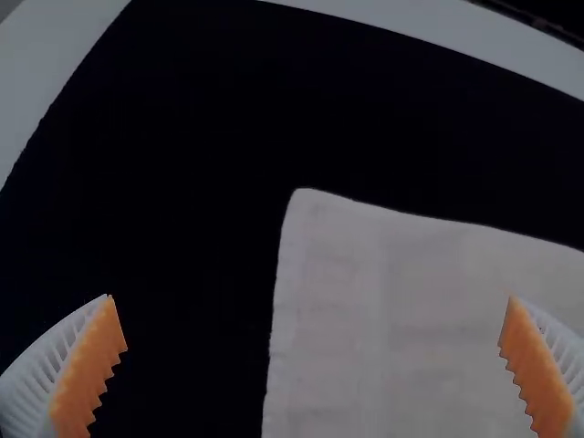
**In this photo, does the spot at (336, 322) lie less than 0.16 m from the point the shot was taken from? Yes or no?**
No.

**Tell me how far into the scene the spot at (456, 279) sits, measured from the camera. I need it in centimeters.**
42.3 cm.

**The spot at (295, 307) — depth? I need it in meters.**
0.373 m.

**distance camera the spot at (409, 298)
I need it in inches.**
15.7 in.

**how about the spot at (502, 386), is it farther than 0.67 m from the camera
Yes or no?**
No.

